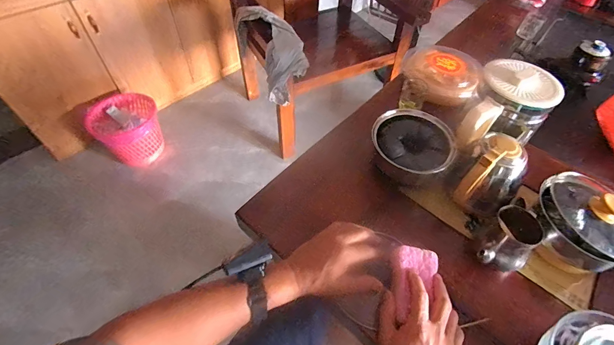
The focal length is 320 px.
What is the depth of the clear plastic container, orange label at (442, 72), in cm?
83.7
